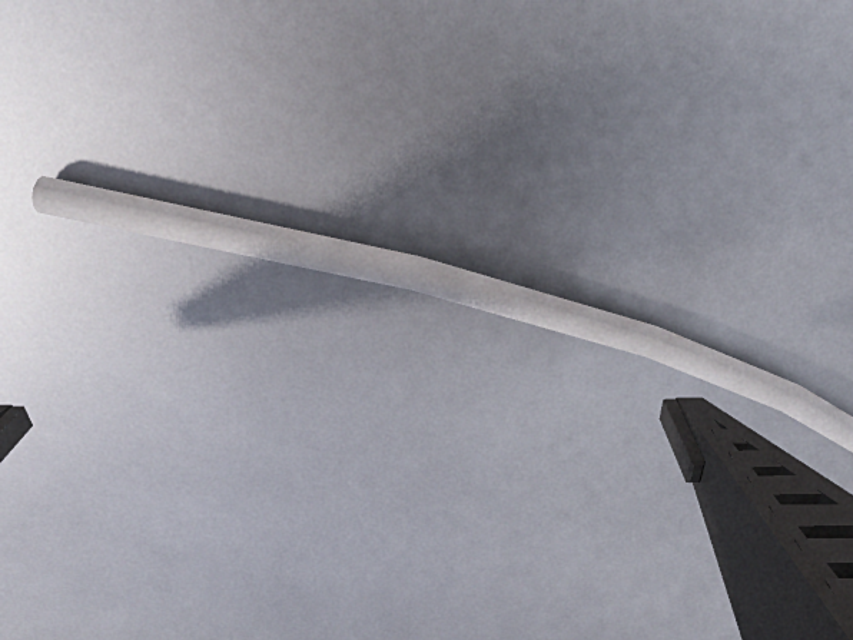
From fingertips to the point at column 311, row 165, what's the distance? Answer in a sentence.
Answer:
The distance separating the point at column 311, row 165 from the fingertips is 3.9 cm.
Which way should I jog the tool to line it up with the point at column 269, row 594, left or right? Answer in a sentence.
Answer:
To reach the point at column 269, row 594, the hand has to go left.
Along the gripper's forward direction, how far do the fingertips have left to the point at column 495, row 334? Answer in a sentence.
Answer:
Depth-wise, along the approach, the point at column 495, row 334 lies in front of the fingers by 1.8 cm.
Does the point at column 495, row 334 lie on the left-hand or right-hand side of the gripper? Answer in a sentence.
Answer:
To bring the tool in line with the point at column 495, row 334, nudge it right.
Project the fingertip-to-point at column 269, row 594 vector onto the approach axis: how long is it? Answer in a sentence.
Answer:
For the fingertips to be even with the point at column 269, row 594, the arm must advance 2.0 cm.
